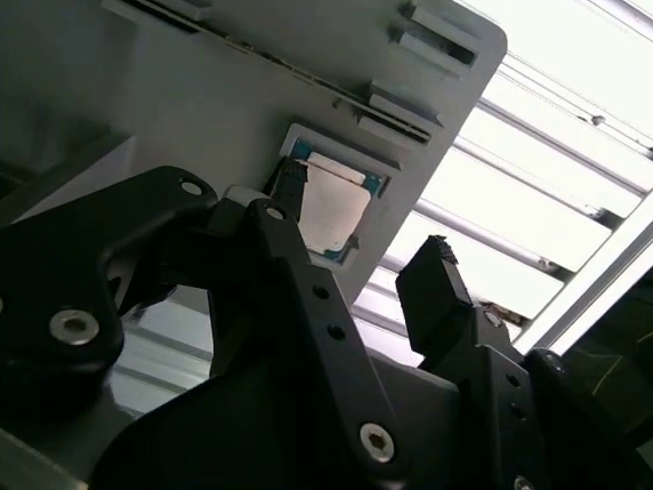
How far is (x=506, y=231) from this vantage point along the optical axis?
0.251m

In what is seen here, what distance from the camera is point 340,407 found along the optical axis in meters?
0.065

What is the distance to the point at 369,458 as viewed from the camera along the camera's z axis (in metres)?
0.060

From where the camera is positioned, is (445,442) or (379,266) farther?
(379,266)

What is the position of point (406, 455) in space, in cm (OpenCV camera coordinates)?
(1.2, 3.0, 6.5)

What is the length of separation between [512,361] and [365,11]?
15.8 centimetres

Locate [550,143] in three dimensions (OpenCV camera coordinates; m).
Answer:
(0.114, -0.051, 0.226)

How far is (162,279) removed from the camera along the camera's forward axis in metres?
0.101

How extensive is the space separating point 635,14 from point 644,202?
0.097 m

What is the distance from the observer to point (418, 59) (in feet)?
0.661

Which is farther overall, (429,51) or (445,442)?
(429,51)

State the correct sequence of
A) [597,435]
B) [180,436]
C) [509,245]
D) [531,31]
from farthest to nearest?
[509,245]
[531,31]
[597,435]
[180,436]

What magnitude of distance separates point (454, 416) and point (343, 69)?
16.4 cm

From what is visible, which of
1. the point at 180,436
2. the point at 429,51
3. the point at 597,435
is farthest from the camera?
the point at 429,51

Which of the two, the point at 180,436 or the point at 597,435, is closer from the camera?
the point at 180,436

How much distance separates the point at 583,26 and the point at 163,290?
0.692ft

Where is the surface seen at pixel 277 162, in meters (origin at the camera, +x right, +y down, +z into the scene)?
(-0.023, -0.040, 0.220)

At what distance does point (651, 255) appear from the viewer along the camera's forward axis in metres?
0.253

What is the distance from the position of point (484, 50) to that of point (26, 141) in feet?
0.721

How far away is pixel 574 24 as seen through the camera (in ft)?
0.653

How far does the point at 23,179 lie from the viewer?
234 mm

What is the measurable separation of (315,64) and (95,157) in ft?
0.346

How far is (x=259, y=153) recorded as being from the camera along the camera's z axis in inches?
8.87
